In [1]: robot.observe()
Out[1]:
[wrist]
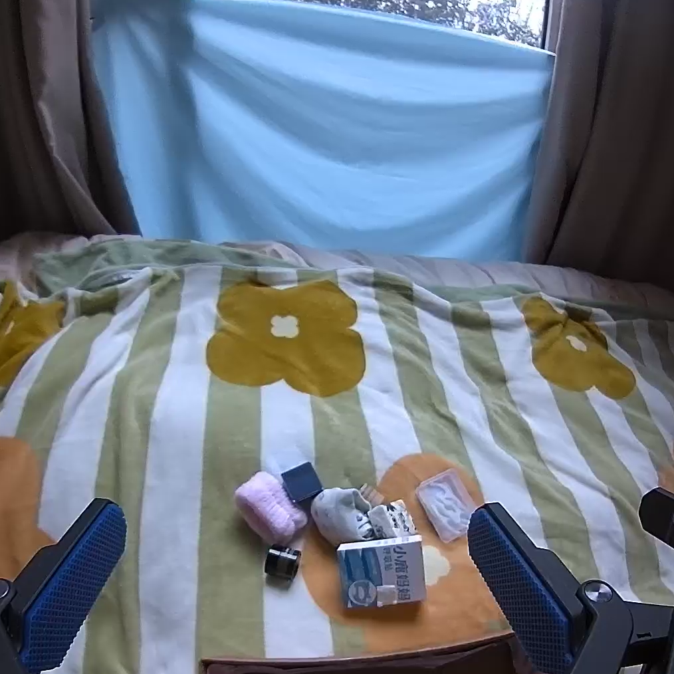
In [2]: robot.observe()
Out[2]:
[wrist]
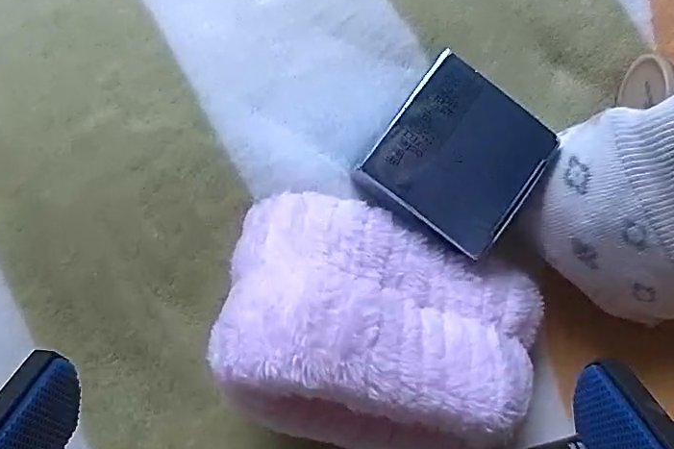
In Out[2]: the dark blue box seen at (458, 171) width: 1.5 in.
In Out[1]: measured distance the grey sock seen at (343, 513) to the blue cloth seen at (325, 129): 32.2 in.
